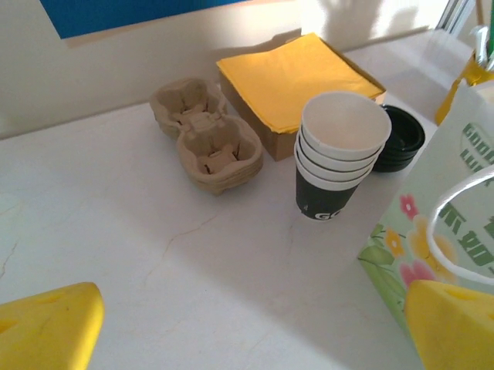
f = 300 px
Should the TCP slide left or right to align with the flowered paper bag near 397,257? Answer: right
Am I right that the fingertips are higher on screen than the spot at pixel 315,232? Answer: no
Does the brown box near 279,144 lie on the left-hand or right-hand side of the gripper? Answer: right
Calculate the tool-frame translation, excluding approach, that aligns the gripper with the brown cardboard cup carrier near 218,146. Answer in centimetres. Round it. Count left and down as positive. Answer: [5, 7]
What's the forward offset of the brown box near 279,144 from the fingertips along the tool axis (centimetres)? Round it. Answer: 36
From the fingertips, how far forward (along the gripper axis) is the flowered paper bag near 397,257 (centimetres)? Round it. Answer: 16
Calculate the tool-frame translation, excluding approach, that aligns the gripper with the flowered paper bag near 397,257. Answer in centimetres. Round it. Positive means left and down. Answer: [-14, 12]
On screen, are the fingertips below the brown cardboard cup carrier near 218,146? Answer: yes
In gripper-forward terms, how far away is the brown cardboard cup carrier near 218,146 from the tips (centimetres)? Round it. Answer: 36
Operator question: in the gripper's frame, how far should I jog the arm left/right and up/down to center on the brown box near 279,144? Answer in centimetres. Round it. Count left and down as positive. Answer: [-4, 7]
